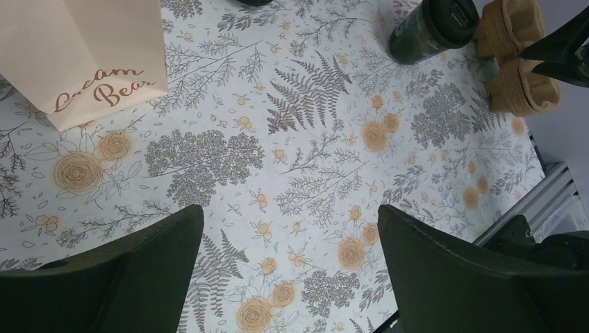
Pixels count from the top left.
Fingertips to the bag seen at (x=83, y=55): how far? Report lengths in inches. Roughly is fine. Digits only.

8

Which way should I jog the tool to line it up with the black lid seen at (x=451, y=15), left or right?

right

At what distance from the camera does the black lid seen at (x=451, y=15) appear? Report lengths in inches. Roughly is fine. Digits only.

15

